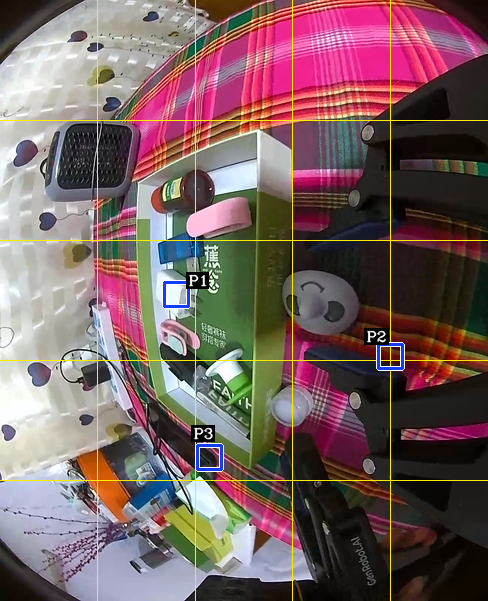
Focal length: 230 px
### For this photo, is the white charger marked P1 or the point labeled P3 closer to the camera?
white charger marked P1

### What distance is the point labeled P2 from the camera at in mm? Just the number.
111

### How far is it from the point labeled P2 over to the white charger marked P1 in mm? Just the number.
166

